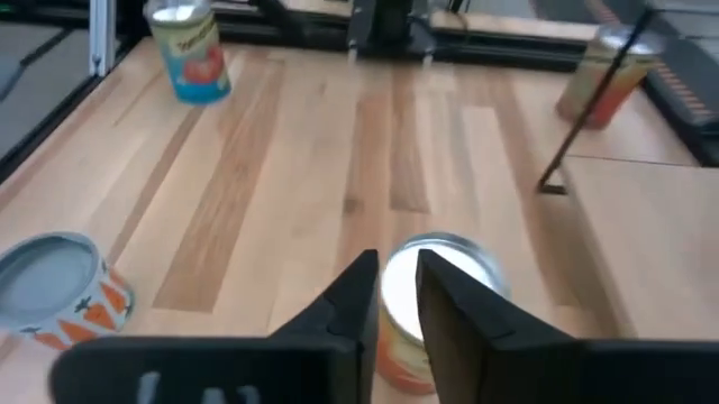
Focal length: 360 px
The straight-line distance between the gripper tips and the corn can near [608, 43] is 16.5 inches.
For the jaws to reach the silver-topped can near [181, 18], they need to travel 7.8 inches to the left, 4.1 inches up and 12.4 inches forward.
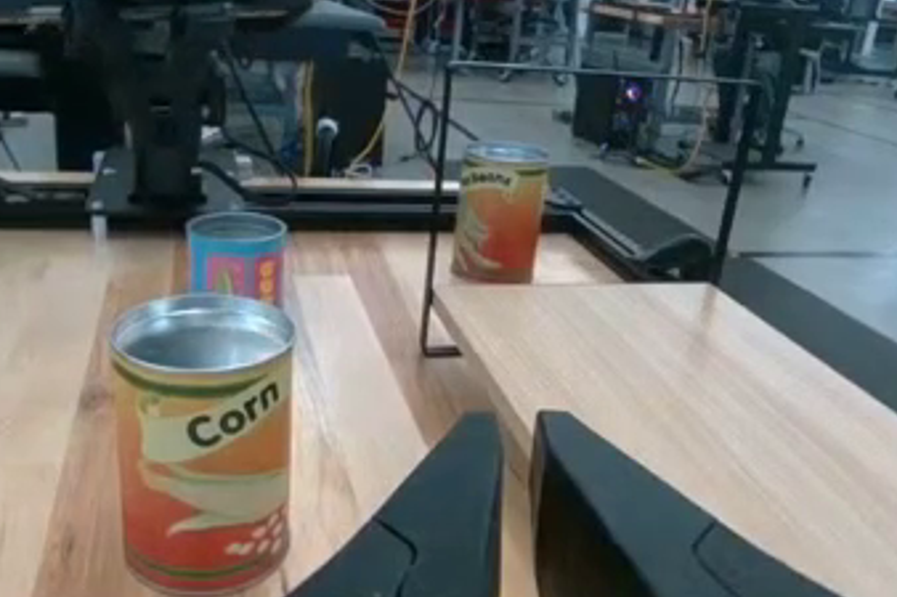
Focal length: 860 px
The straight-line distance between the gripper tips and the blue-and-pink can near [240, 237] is 14.0 inches.
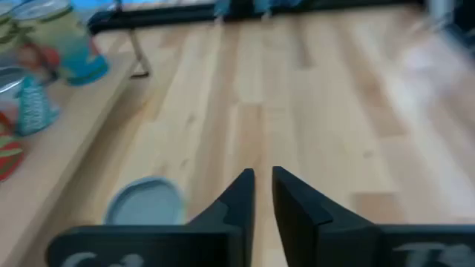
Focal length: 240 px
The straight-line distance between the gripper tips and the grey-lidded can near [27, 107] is 12.0 inches.
